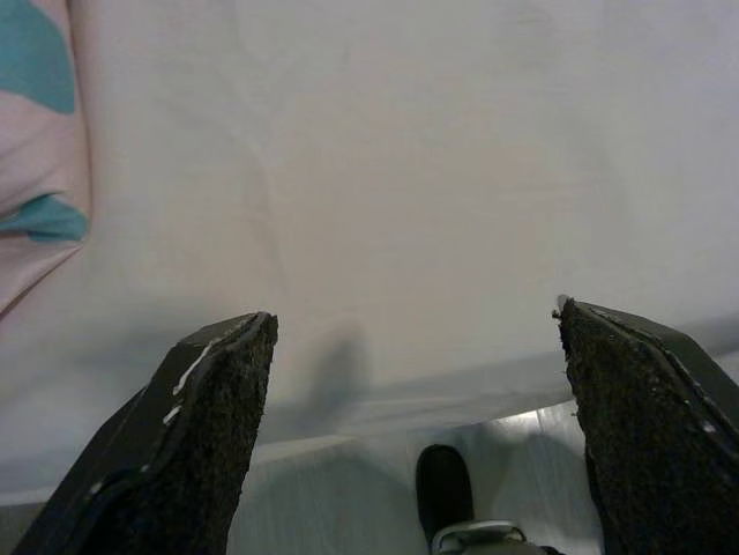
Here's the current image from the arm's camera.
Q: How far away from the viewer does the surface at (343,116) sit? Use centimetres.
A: Roughly 23.7 cm.
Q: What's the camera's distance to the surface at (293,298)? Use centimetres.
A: Roughly 22.3 cm.
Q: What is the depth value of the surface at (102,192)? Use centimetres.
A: Roughly 22.7 cm from the viewpoint.
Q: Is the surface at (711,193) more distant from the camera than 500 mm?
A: No.
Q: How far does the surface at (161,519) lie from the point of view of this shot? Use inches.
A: I'd say 2.4 in.
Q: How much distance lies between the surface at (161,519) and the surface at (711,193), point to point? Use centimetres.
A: The distance is about 25.6 cm.
